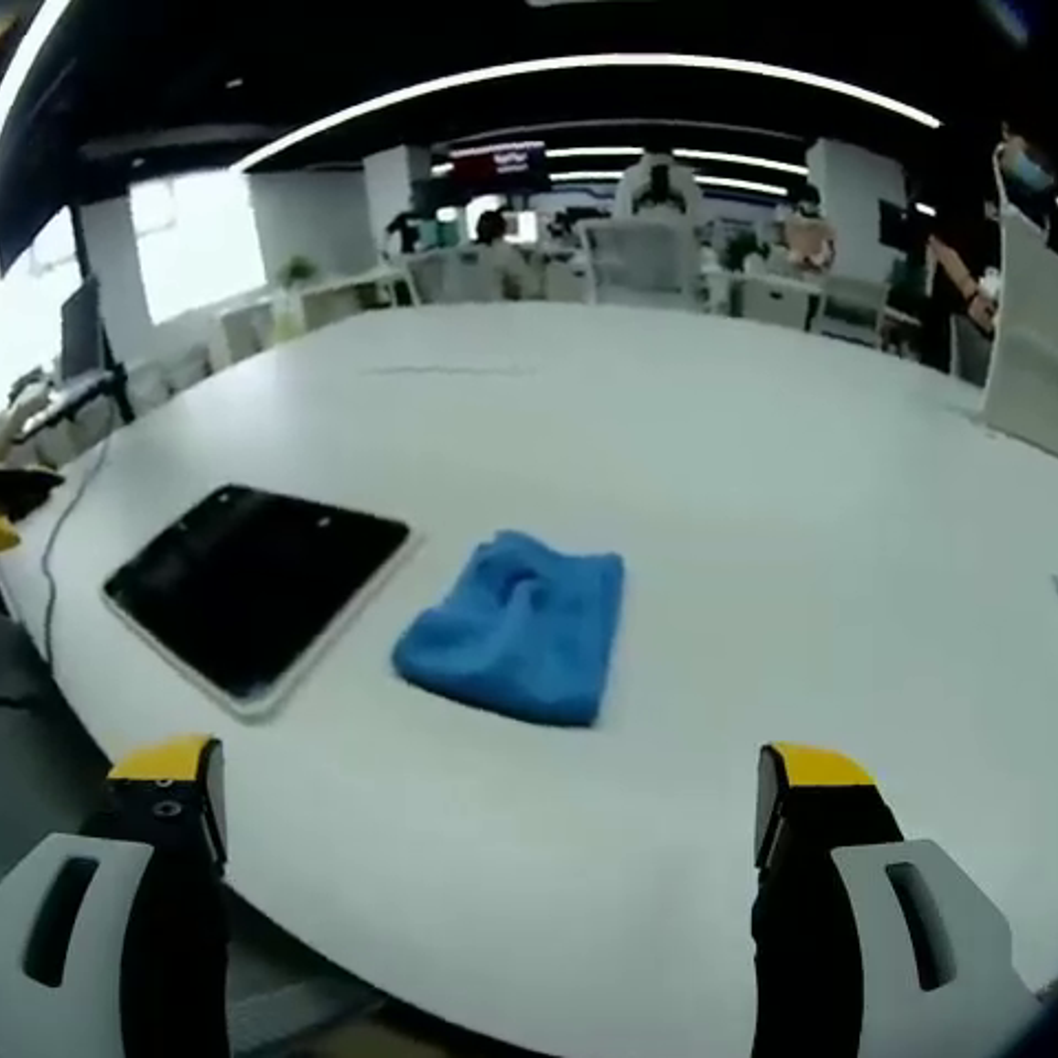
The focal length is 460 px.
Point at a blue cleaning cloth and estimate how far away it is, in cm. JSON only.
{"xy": [516, 644], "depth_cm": 20.4}
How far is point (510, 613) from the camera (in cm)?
22.2
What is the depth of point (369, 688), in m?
0.210
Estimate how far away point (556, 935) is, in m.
0.113
